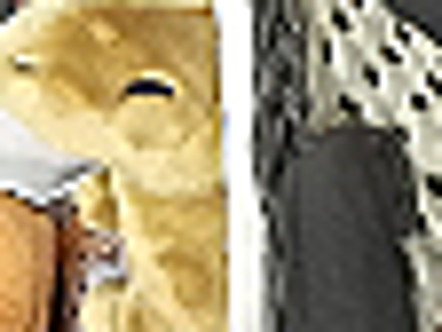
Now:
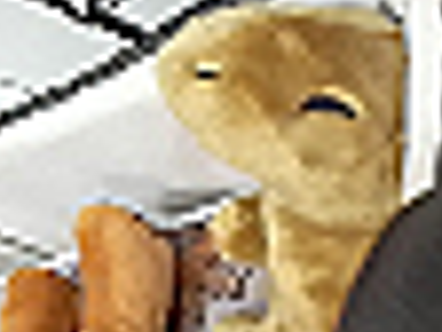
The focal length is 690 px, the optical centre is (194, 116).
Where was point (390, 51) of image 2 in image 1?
moved
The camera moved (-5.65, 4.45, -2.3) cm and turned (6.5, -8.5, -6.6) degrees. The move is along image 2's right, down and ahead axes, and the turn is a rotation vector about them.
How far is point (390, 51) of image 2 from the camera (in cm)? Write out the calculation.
Match in image 1: it moved, so can't triangulate
Estimated depth ≈ 15.9 cm
